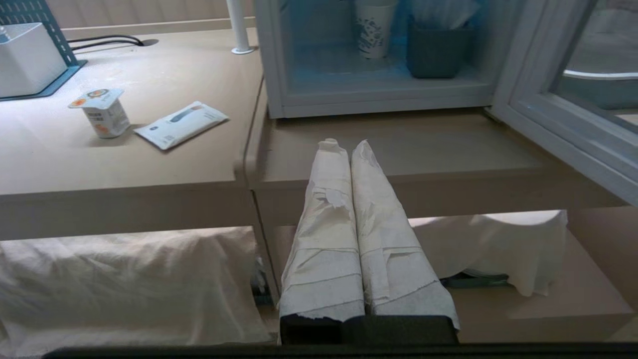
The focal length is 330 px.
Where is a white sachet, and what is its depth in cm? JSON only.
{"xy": [198, 117], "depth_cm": 54.2}
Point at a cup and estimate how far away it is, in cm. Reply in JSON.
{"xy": [375, 30], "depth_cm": 54.0}
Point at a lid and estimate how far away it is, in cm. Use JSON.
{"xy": [98, 98], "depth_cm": 49.3}
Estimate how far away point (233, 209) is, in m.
0.474
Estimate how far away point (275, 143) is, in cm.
48.9
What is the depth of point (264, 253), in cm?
55.7
